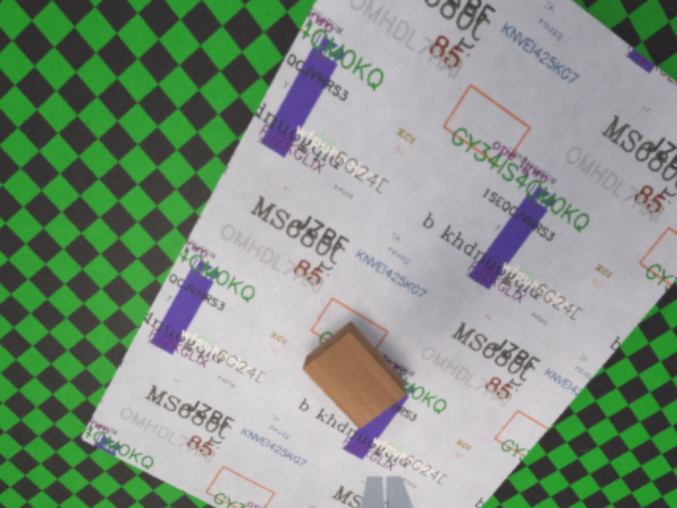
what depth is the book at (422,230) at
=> About 156 mm from the camera.
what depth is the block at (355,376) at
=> About 156 mm from the camera.
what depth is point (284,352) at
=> About 168 mm from the camera.
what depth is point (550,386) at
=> About 164 mm from the camera.
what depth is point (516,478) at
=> About 187 mm from the camera.
